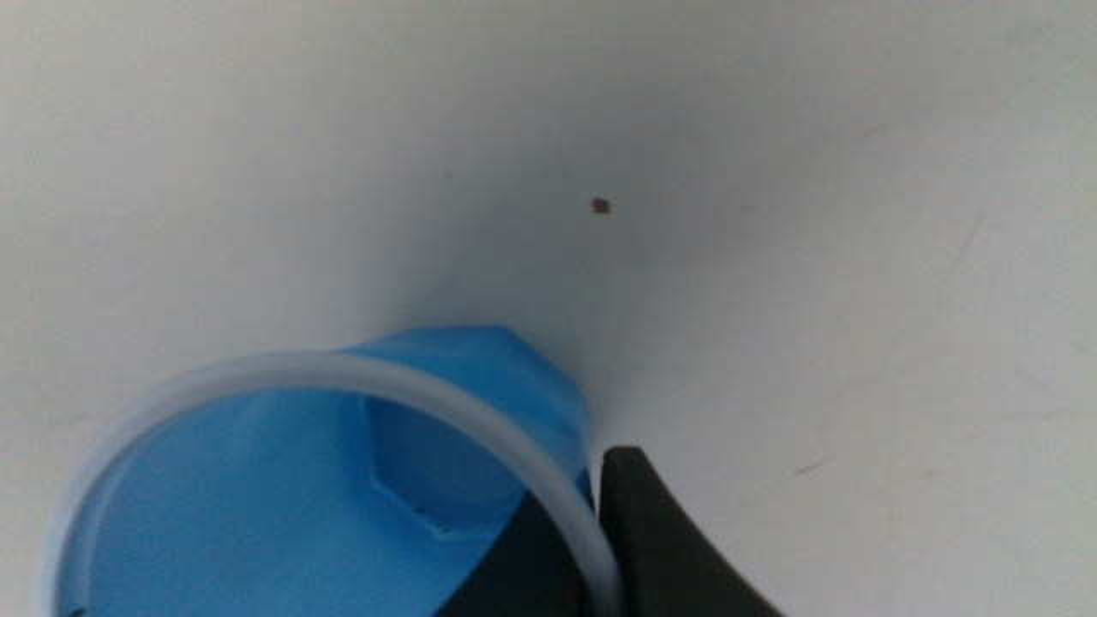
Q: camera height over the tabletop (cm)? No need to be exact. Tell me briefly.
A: The lens's height over the tabletop is 15 centimetres.
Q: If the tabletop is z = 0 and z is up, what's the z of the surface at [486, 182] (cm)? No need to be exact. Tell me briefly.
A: Relative to the tabletop, the height of the surface at [486, 182] is 0 centimetres.
